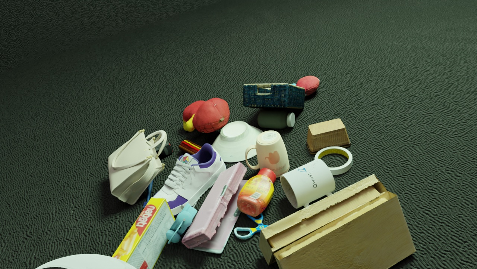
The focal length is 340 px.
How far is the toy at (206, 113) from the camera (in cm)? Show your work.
Edge pixels: (182, 115), (229, 115)
Physical size ≈ 15.3 cm
Size in pixels = 229 - 182 = 47 px
Distance = focal length · physical size / size in pixels = 340 · 15.3 / 47 = 110.7 cm
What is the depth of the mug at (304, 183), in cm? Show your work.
Edge pixels: (285, 194), (332, 173)
Physical size ≈ 11.8 cm
Size in pixels = √((332 - 285)² + (194 - 173)²) = 51 px
Distance = focal length · physical size / size in pixels = 340 · 11.8 / 51 = 78.7 cm
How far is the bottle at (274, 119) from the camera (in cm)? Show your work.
Edge pixels: (257, 118), (295, 120)
Physical size ≈ 11.9 cm
Size in pixels = √((295 - 257)² + (120 - 118)²) = 38 px
Distance = focal length · physical size / size in pixels = 340 · 11.9 / 38 = 106.5 cm
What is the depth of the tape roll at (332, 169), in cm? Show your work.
Edge pixels: (314, 158), (352, 158)
Physical size ≈ 9.9 cm
Size in pixels = 352 - 314 = 38 px
Distance = focal length · physical size / size in pixels = 340 · 9.9 / 38 = 88.6 cm
